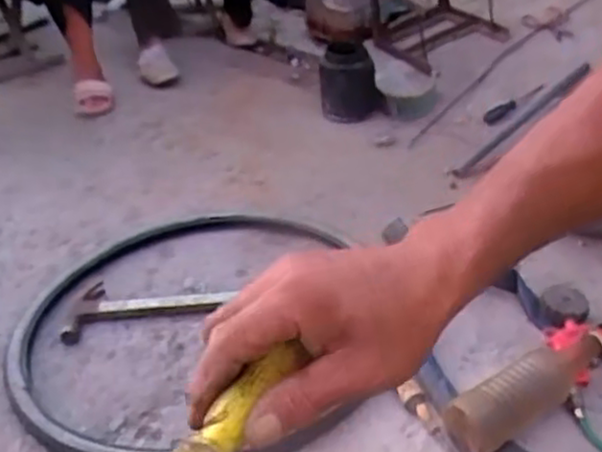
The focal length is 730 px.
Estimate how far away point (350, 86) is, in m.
1.746
